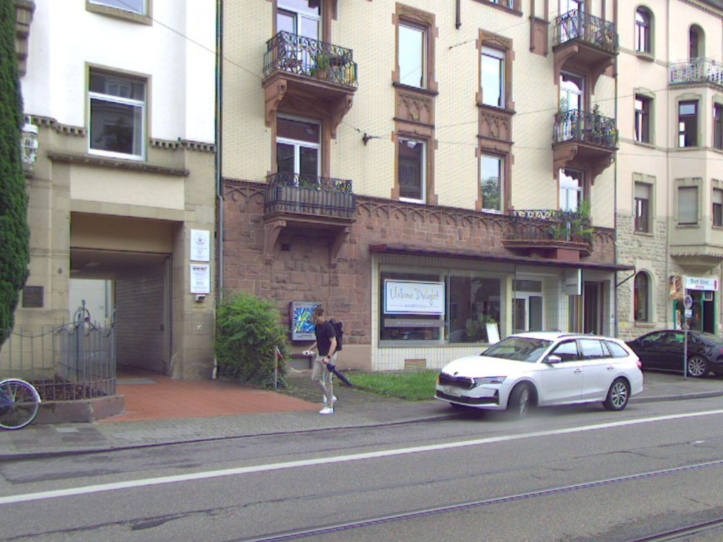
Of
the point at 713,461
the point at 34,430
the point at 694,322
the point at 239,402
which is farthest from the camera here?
the point at 694,322

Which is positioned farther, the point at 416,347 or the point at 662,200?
the point at 662,200

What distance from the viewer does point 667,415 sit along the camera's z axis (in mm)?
11459

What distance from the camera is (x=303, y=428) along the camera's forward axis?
32.7 ft

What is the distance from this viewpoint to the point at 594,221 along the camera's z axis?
87.4 ft

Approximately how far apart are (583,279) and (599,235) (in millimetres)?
1926

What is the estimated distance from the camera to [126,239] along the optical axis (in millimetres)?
17342

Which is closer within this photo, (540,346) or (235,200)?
(540,346)

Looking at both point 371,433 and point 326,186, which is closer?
point 371,433

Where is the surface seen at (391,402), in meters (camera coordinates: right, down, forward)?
(0.56, 2.38, 12.72)

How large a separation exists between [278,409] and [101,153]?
8.10 metres

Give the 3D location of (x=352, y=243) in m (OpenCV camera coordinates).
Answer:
(-0.29, -0.75, 20.39)

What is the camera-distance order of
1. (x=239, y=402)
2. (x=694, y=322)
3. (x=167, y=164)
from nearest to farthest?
1. (x=239, y=402)
2. (x=167, y=164)
3. (x=694, y=322)

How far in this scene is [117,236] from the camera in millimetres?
17206

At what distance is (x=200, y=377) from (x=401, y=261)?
8.19m

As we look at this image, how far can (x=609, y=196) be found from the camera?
27233mm

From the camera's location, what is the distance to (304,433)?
934 centimetres

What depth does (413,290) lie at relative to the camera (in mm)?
21458

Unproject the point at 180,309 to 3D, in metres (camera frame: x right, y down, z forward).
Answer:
(-4.56, 0.95, 17.07)

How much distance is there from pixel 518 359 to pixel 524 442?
3711 mm

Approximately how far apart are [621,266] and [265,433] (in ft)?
70.6

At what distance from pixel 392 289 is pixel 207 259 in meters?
6.07

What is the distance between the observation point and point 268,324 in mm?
15228
